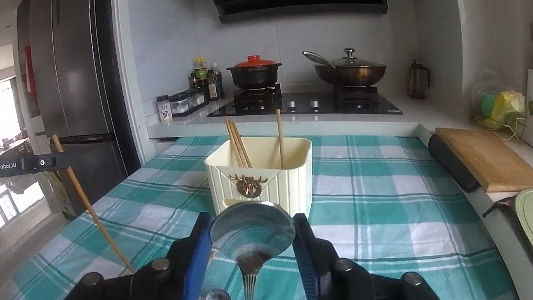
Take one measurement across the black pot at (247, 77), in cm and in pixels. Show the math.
Actual size: about 19.8 cm
Edges: (232, 78), (277, 75)
Apparent size = sqrt((277 - 232)^2 + (78 - 75)^2) = 45 px
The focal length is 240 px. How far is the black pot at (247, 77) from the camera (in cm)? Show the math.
Distance = focal length * actual size / apparent size = 240 * 19.8 / 45 = 105.6 cm
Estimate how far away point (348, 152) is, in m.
0.623
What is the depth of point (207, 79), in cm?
126.5
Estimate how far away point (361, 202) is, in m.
0.425
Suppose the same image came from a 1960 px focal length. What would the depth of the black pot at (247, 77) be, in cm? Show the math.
Distance = focal length * actual size / apparent size = 1960 * 19.8 / 45 = 862.4 cm
